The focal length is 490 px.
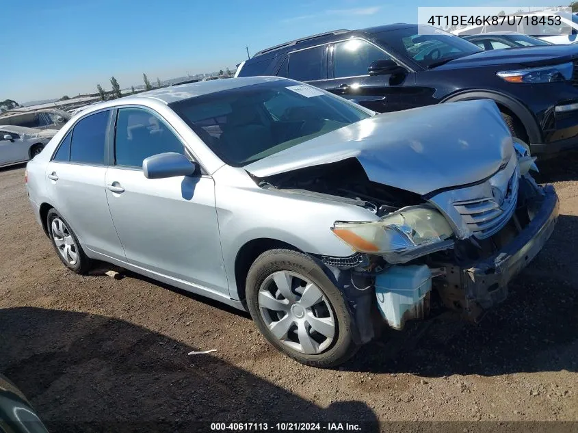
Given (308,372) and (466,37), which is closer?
(308,372)

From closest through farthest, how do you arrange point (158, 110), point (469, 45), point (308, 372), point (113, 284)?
1. point (308, 372)
2. point (158, 110)
3. point (113, 284)
4. point (469, 45)

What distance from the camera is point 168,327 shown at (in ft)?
12.3

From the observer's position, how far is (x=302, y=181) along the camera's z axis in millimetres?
3025

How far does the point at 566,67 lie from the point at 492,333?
134 inches

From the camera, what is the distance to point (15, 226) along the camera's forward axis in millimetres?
7660

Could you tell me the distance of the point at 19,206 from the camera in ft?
30.3

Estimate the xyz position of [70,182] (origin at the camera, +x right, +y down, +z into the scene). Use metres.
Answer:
(-1.98, -0.30, 4.40)

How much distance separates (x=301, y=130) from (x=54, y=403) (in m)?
2.48

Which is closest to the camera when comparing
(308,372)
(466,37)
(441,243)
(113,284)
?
(441,243)

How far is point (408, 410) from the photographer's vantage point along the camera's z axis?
98.5 inches

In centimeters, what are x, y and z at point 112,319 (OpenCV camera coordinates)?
(-147, 86, 405)

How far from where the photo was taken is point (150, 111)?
364 cm

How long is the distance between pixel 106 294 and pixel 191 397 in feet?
6.75

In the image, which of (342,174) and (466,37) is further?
(466,37)

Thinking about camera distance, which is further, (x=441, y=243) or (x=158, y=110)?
(x=158, y=110)

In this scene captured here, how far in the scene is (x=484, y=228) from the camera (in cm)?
266

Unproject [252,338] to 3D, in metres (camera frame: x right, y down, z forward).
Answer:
(-0.25, 0.85, 3.38)

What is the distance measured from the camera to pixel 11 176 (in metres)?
13.9

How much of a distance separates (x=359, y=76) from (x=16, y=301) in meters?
4.68

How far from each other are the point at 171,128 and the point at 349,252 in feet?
5.53

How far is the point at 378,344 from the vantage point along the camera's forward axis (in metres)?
3.06

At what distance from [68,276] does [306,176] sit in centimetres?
334
